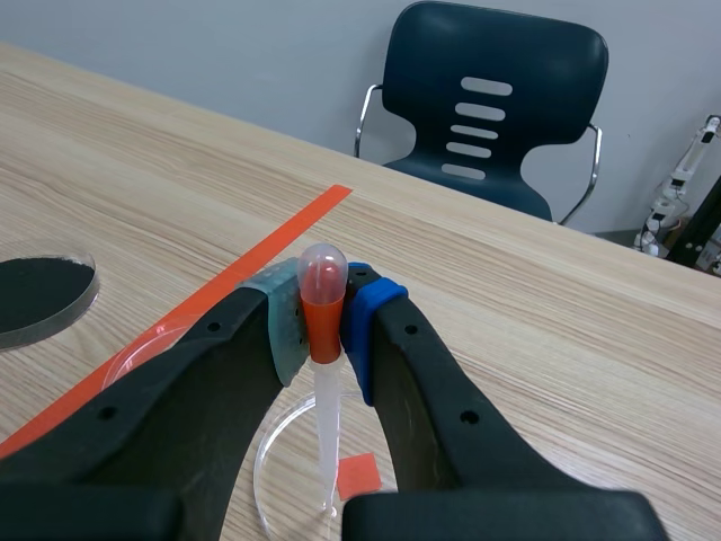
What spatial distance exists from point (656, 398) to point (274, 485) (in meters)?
0.230

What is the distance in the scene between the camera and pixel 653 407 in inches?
10.28

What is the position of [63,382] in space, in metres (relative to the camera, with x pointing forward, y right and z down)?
(0.230, -0.161, 0.061)

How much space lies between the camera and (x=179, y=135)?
18.40 inches

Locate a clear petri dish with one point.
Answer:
[275,445]

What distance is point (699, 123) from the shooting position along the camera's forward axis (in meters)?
1.276

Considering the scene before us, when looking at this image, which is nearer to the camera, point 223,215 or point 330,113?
point 223,215

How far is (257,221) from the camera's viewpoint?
0.361m

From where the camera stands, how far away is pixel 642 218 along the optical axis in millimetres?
1597

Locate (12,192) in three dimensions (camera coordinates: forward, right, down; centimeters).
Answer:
(35.5, -29.0, -6.2)

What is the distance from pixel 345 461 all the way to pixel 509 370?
118mm

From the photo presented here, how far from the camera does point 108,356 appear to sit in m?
0.246

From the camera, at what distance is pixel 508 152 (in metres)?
1.030

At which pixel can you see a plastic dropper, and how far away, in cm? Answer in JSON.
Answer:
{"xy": [322, 337], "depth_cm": 10.3}

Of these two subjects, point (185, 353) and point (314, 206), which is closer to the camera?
point (185, 353)

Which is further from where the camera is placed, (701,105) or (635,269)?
(701,105)

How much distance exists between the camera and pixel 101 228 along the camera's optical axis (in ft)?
1.093

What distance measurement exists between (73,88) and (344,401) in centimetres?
54.1

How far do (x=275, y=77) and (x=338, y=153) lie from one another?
2.140 feet
